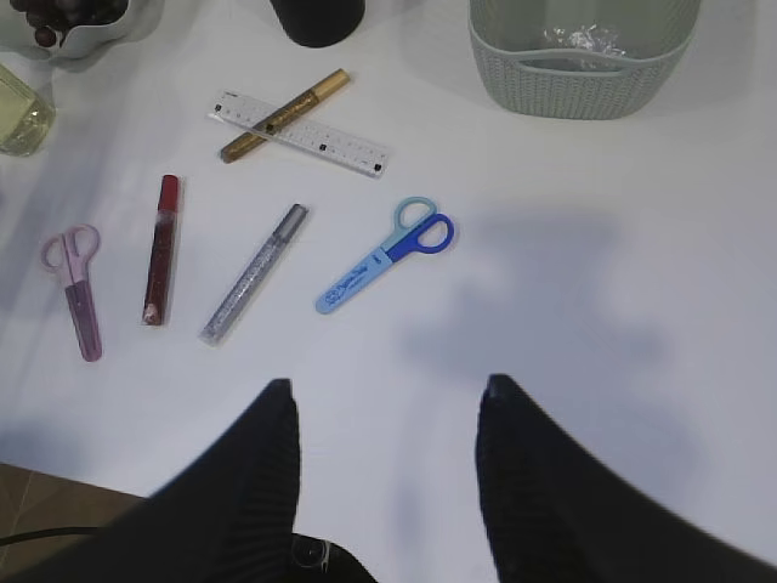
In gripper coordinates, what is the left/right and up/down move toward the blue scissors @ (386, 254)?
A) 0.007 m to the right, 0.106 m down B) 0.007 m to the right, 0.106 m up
A) 0.007 m to the right, 0.106 m down
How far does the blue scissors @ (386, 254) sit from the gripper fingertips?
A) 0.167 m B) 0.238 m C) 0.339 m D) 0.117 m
C) 0.339 m
